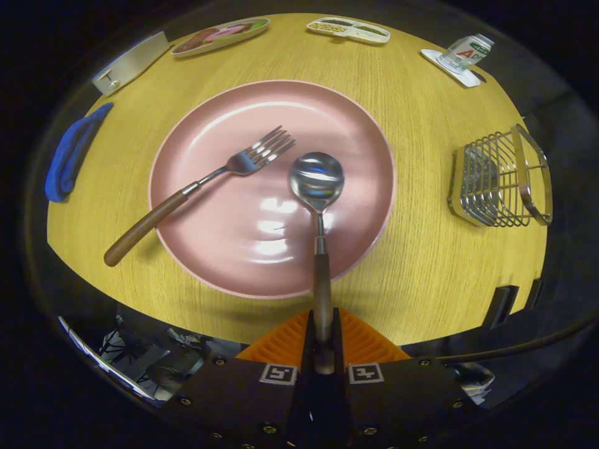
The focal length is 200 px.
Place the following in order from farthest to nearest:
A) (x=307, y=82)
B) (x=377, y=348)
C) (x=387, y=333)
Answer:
(x=387, y=333) → (x=307, y=82) → (x=377, y=348)

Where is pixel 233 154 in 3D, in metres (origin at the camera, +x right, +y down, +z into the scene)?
(-0.060, -0.071, 0.165)

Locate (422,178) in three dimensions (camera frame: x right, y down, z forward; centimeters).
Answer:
(12.7, -5.8, 18.2)

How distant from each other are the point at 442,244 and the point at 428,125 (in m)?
0.168

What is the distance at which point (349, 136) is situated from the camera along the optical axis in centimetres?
16.3

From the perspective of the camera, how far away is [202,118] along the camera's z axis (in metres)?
0.153

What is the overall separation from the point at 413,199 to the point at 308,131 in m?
0.127

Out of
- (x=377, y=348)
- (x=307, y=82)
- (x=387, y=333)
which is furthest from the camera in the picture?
(x=387, y=333)

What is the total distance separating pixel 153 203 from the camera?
141 millimetres

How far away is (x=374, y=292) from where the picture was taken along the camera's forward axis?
17.5 cm

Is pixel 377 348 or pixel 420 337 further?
pixel 420 337

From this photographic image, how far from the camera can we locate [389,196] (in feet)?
0.487

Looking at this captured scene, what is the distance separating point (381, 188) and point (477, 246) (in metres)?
0.170

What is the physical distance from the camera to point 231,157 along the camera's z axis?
0.156 metres

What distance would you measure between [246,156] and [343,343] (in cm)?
16.6

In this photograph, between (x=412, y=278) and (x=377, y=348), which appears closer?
(x=377, y=348)

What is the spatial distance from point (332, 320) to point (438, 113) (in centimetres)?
30.2

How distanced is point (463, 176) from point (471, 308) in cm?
20.3

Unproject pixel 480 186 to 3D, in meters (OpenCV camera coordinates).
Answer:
(0.182, -0.048, 0.145)

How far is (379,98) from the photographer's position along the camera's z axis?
0.605 feet

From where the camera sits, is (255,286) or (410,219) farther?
(410,219)

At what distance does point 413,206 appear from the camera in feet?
0.592

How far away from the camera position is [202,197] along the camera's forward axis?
0.533 feet
